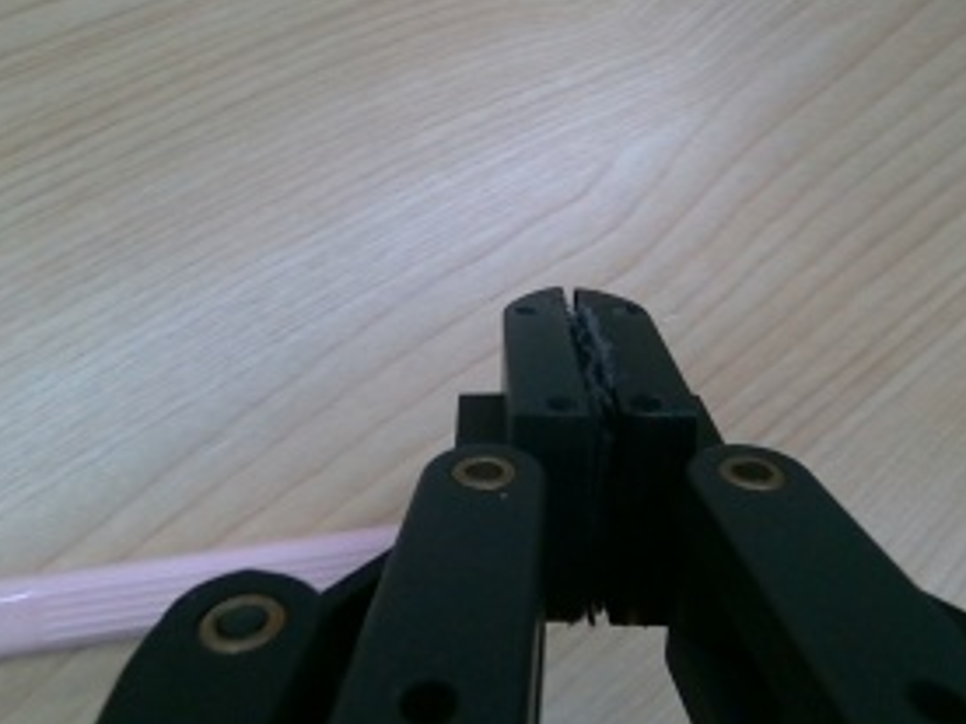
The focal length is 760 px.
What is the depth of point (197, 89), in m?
0.15
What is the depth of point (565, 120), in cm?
16.6
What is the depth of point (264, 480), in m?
0.14
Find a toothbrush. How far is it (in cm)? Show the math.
Location: (26, 613)
Edges: (69, 574), (79, 643)
Apparent size = sqrt((79 - 69)^2 + (643 - 574)^2) = 70 px
Physical size ≈ 1.2 cm
Depth = focal length * physical size / apparent size = 760 * 1.2 / 70 = 13.0 cm
